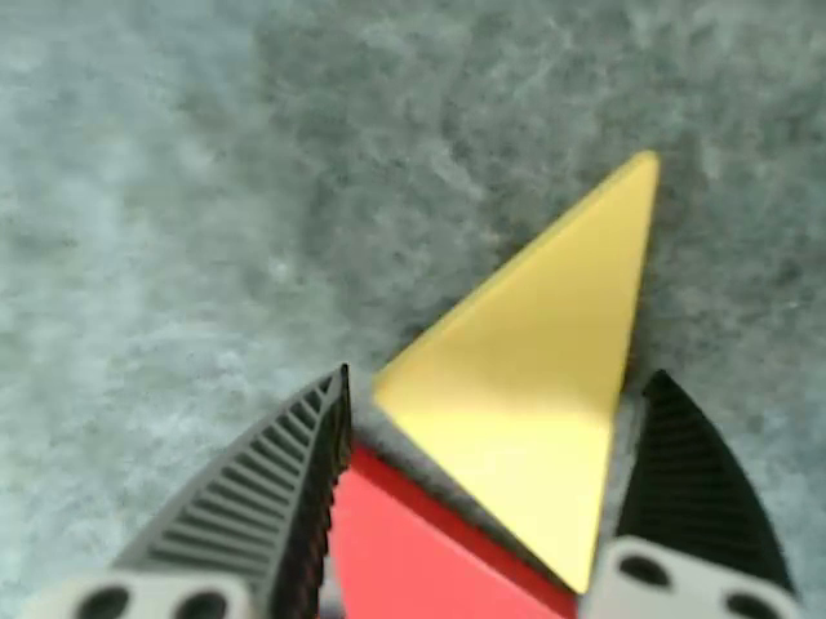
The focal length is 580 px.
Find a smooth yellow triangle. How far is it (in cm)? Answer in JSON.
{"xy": [506, 392], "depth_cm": 11.9}
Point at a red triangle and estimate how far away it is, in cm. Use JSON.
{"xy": [411, 561], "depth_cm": 14.3}
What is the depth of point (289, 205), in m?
0.125
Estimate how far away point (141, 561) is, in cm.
7.8
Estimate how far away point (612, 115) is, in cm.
11.0
